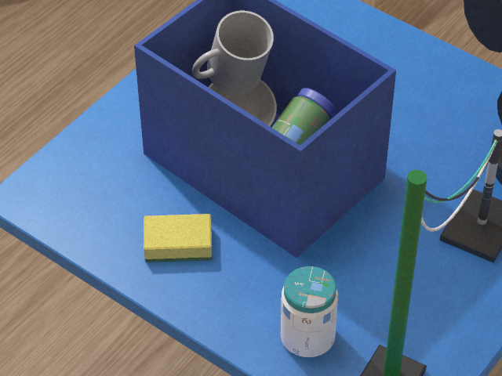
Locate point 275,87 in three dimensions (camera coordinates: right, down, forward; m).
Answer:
(0.037, -0.151, 2.092)

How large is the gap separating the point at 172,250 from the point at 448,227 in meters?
0.390

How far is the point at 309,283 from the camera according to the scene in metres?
1.777

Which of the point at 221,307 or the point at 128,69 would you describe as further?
the point at 128,69

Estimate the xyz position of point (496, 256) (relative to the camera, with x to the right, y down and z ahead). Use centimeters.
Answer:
(34.1, 9.5, 193.8)

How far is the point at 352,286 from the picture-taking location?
6.285ft

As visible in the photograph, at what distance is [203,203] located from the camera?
2.016 meters

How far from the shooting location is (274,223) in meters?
1.936

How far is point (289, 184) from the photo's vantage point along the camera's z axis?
6.067 feet

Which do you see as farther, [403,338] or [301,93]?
[301,93]

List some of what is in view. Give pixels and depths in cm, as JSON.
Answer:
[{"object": "jar", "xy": [308, 312], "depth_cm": 176.1}]

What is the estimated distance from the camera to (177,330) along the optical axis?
1870 millimetres

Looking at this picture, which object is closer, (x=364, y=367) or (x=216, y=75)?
(x=364, y=367)

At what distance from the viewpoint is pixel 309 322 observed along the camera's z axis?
5.815 feet

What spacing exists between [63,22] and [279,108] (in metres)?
1.541

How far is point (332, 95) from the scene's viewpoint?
200.5 centimetres

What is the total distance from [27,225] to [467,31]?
1.806 meters

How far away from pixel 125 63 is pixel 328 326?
1.763 meters
